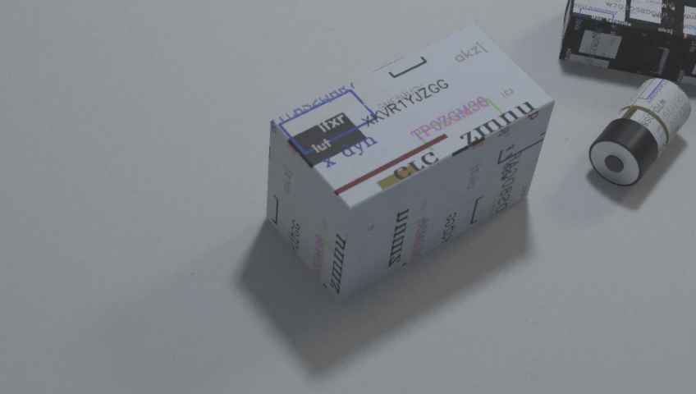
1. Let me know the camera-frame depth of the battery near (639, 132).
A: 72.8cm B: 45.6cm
A
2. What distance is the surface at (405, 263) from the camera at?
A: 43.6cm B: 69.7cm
B
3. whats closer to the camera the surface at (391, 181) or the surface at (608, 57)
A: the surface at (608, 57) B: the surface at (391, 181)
B
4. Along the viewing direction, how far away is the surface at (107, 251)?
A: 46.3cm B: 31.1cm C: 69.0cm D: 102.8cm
C
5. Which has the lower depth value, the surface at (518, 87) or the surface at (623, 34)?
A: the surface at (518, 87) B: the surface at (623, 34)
A
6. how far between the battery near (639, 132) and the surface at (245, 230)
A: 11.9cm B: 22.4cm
B
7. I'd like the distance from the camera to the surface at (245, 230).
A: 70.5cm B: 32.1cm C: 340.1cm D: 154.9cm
A
